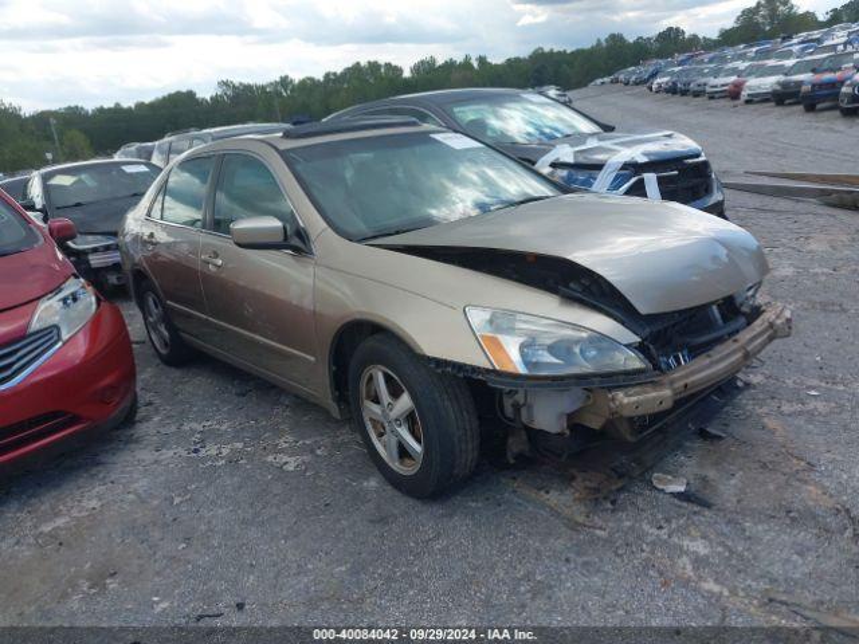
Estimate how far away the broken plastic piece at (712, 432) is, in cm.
349.8
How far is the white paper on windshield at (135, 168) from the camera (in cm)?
968.4
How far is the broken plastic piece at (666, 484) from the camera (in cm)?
316.2
